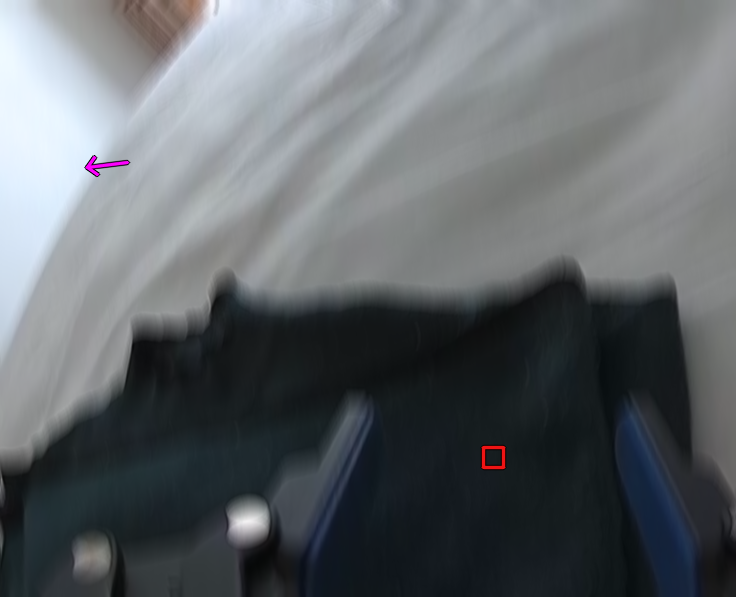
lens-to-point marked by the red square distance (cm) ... 17.1
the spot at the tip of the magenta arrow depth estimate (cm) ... 188.3
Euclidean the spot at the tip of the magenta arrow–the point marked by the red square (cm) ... 211.1
